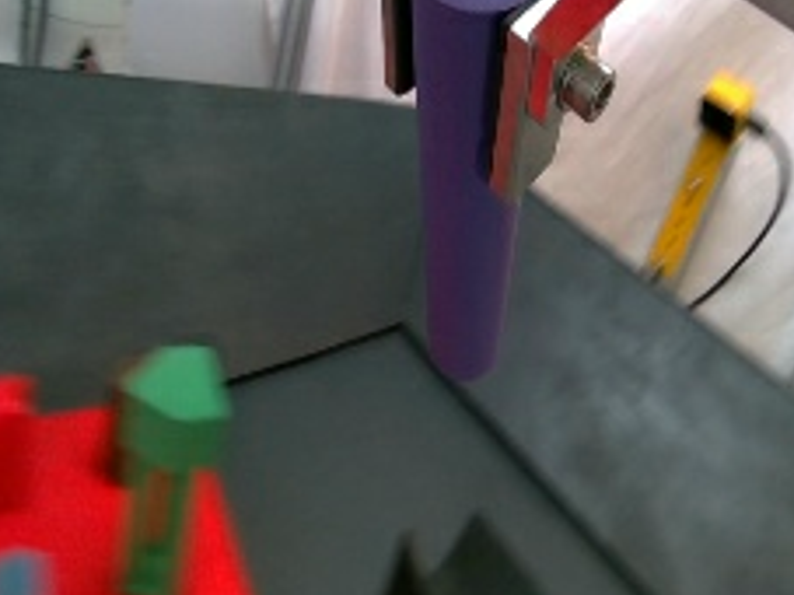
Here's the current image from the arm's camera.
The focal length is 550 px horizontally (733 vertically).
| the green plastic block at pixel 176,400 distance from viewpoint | 24.7 centimetres. |
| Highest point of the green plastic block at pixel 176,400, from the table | 15.3 centimetres. |
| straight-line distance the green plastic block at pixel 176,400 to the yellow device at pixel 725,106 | 54.6 centimetres. |
